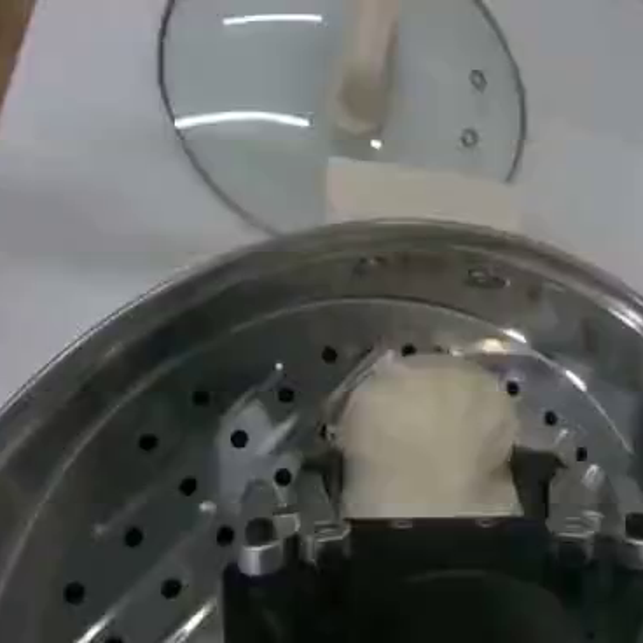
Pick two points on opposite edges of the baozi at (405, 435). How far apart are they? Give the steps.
Actual span ~ 6.4 cm
Edges: (336, 435), (516, 435)
Span in the image = 516 - 336 = 180 px
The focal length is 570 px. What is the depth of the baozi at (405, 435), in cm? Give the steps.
Depth = focal length * actual span / span in the image = 570 * 6.4 / 180 = 20.3 cm
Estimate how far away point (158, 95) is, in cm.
40.6
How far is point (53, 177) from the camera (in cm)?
37.2
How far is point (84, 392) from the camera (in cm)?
15.5
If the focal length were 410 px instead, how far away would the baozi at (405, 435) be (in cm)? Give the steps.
Depth = focal length * actual span / span in the image = 410 * 6.4 / 180 = 14.6 cm
